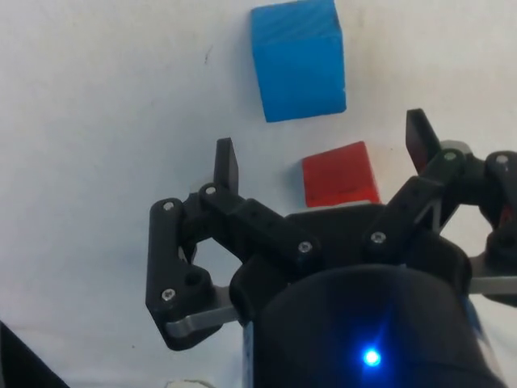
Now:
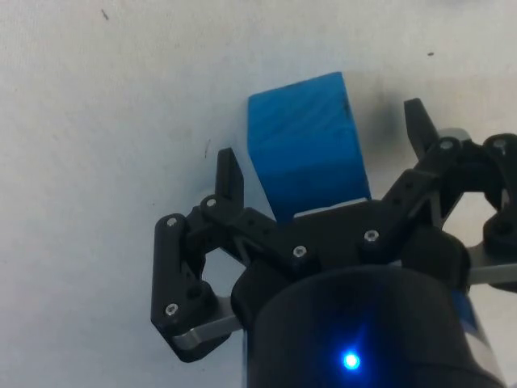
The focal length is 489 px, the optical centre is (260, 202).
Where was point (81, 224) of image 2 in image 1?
[83, 116]
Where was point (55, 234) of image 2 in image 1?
[57, 123]
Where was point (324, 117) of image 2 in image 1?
[317, 27]
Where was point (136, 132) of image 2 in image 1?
[147, 30]
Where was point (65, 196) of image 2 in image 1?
[72, 86]
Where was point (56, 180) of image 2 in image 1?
[67, 69]
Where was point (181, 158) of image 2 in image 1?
[184, 61]
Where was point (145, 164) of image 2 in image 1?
[151, 63]
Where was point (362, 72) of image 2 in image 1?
[349, 0]
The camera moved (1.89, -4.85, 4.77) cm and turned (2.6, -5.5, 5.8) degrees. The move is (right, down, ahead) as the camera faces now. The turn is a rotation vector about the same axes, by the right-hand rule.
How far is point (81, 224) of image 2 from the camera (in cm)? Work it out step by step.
Match in image 1: (83, 116)
Lens distortion: small
With the camera's turn undone = (83, 116) rotated by (-2.6, 5.5, -5.8) degrees = (129, 156)
Shift in y = 156 − 224 = -68 px
Pixels from centre = 156 − 202 = -46 px
Depth = (focal length × move down − pixels from centre × move ahead) / shift = (489 × (-4.85) − (-46) × 4.77) / (-68) = (-2371.65 − (-219.42)) / (-68) = -2152.23 / (-68) = 31.7 cm
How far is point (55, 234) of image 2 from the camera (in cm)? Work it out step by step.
Match in image 1: (57, 123)
Lens distortion: small
With the camera's turn undone = (57, 123) rotated by (-2.6, 5.5, -5.8) degrees = (105, 166)
Shift in y = 166 − 234 = -68 px
Pixels from centre = 166 − 202 = -36 px
Depth = (focal length × move down − pixels from centre × move ahead) / shift = (489 × (-4.85) − (-36) × 4.77) / (-68) = (-2371.65 − (-171.72)) / (-68) = -2199.93 / (-68) = 32.4 cm
